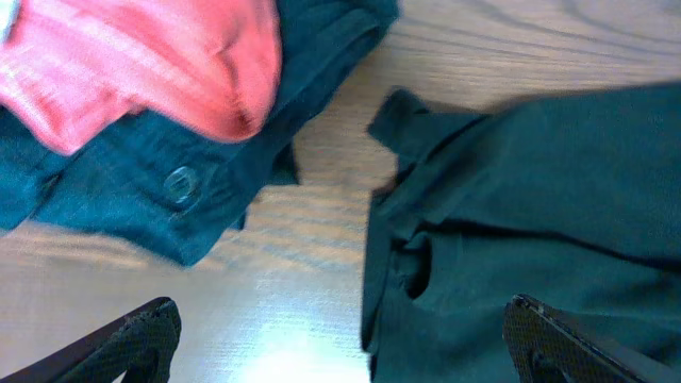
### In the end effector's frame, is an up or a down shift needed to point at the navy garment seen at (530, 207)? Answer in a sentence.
In the gripper's frame, the vertical direction toward the navy garment seen at (530, 207) is down.

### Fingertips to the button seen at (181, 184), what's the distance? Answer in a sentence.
Distance from the claw tips to the button seen at (181, 184) is estimated at 12.9 cm.

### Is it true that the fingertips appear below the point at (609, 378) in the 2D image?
No.

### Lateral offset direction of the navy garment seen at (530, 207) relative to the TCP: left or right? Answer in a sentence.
Relative to my fingers, the navy garment seen at (530, 207) is on my right.

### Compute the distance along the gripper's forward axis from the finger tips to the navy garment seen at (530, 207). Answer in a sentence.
Counting only the direction the gripper points, the navy garment seen at (530, 207) is ahead of the jaw tips by 18.3 cm.

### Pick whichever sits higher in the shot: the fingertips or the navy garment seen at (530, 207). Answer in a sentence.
In the shot, the navy garment seen at (530, 207) appears higher than the fingertips.

